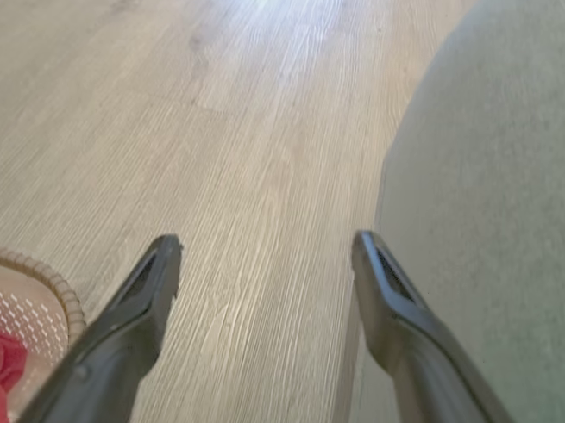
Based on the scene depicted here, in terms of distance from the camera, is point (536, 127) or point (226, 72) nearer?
point (536, 127)

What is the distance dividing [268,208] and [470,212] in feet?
1.14

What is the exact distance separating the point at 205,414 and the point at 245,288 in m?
0.12

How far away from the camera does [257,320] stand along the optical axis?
0.44 metres

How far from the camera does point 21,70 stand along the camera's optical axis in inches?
24.04

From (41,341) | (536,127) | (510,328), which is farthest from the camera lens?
(41,341)

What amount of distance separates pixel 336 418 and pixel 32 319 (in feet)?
0.88

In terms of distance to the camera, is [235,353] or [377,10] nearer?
[235,353]

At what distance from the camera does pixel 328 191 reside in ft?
1.83

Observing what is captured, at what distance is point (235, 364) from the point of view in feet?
1.36

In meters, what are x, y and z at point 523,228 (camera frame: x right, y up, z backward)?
(0.087, -0.006, -0.161)

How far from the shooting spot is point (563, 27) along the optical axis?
202mm

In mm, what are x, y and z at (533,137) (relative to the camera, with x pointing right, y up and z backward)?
(102, 30, -177)

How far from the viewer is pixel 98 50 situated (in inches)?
26.13

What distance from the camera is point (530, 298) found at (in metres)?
0.14

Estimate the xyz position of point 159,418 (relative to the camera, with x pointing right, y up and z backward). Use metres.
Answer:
(-0.106, -0.177, -0.379)

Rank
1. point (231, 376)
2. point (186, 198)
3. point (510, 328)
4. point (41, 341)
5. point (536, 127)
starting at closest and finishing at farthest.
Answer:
point (510, 328) < point (536, 127) < point (41, 341) < point (231, 376) < point (186, 198)

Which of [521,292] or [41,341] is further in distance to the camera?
[41,341]

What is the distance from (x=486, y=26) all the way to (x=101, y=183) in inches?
17.14

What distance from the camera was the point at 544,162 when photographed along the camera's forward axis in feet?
0.54

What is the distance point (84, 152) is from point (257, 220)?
9.55 inches

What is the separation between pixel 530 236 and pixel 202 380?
1.078ft

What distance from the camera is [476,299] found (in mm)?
169
